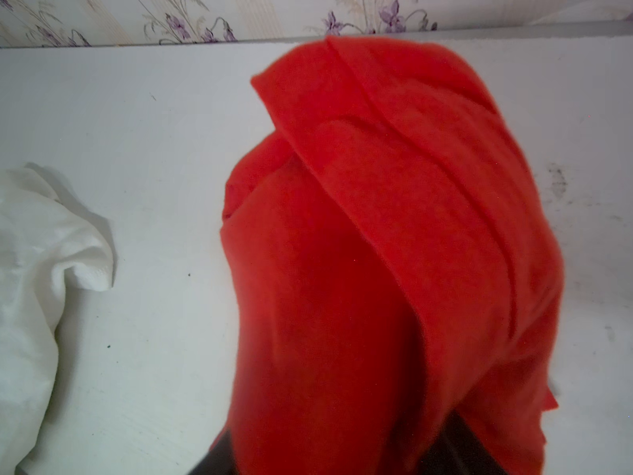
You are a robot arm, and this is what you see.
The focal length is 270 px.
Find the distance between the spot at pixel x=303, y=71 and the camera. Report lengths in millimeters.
77 millimeters
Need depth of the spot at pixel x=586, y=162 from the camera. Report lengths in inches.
5.7 inches
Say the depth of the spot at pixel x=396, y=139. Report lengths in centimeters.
6.8 centimeters
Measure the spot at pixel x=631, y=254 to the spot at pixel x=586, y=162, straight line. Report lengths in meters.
0.055 meters
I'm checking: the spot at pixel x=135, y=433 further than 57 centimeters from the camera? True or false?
false
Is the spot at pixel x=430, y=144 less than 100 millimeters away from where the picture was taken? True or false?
true
